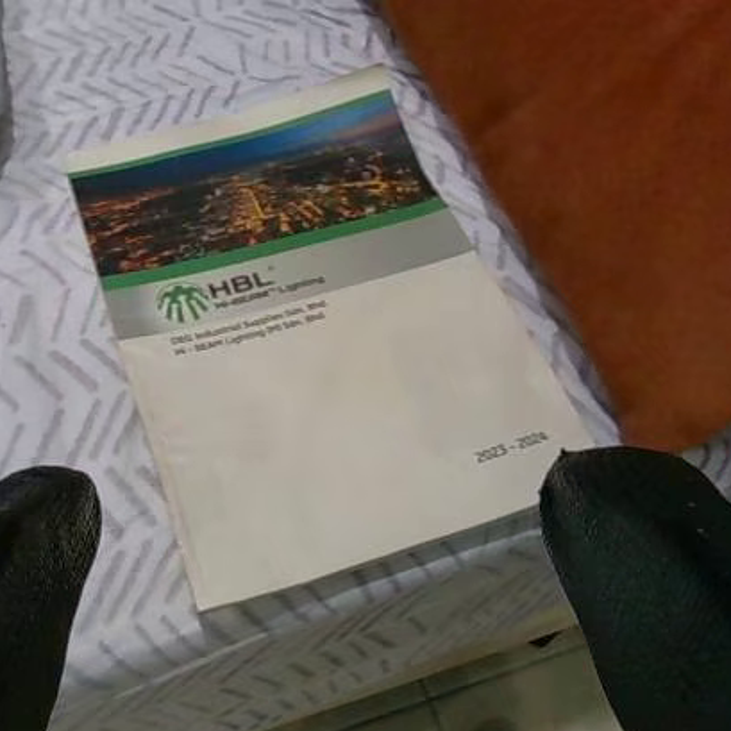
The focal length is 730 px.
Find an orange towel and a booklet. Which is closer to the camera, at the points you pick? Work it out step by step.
Orange towel: at (655, 142), depth ≈ 31.8 cm
Booklet: at (352, 406), depth ≈ 35.3 cm
Comparison: 31.8 < 35.3
Closer: orange towel
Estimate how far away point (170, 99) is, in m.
0.46
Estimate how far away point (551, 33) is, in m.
0.36
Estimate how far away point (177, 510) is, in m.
0.33
